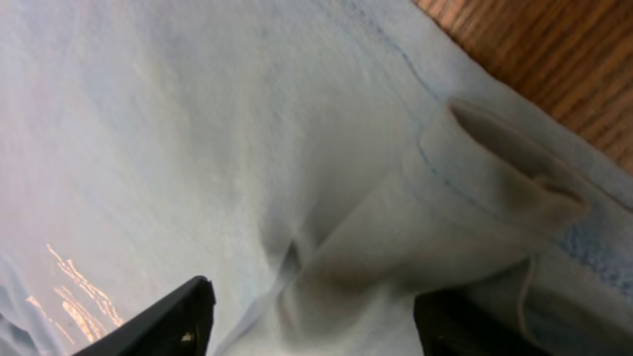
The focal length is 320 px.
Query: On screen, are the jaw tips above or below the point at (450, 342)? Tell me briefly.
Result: The jaw tips appear above the point at (450, 342) in the image.
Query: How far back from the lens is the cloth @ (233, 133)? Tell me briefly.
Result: The camera depth at the cloth @ (233, 133) is 10.9 cm.
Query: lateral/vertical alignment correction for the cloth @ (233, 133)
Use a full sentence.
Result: To aim the arm at the cloth @ (233, 133), jog it 2.7 cm to the left and 3.9 cm up.
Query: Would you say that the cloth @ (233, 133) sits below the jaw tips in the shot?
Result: No.
